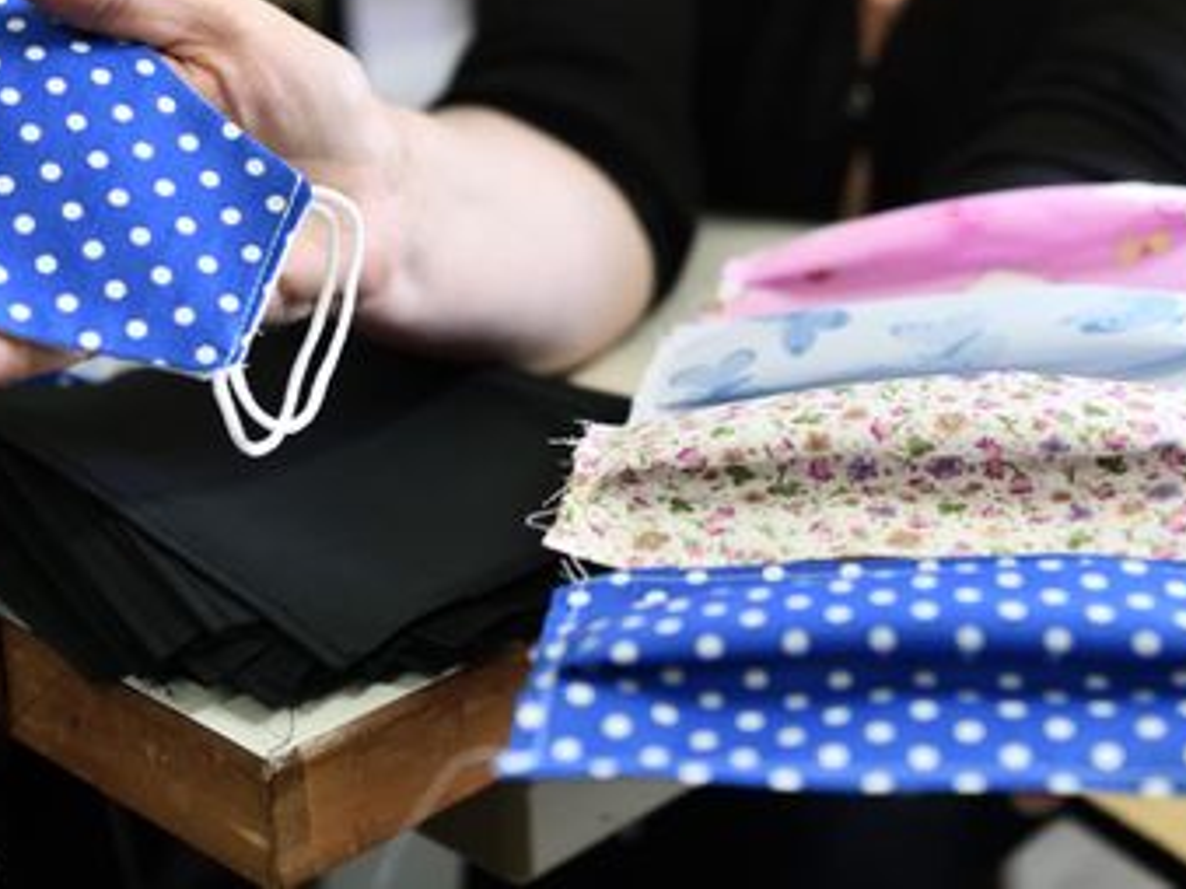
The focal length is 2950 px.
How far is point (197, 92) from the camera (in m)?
0.738
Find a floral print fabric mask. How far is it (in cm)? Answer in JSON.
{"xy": [939, 477], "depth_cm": 72.6}
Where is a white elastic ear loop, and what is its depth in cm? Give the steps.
Pixel: (309, 344)
Edge pixels: (250, 456), (358, 211)
Span in pixels = √((358 - 250)² + (456 - 211)²) = 268 px
Actual span ≈ 7.2 cm
Depth = focal length × actual span / span in pixels = 2950 × 7.2 / 268 = 79.3 cm
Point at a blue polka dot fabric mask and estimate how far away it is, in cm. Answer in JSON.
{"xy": [963, 680], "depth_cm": 66.8}
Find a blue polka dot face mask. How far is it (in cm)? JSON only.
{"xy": [78, 208], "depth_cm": 71.6}
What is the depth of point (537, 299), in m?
0.915
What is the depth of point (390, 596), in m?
0.735
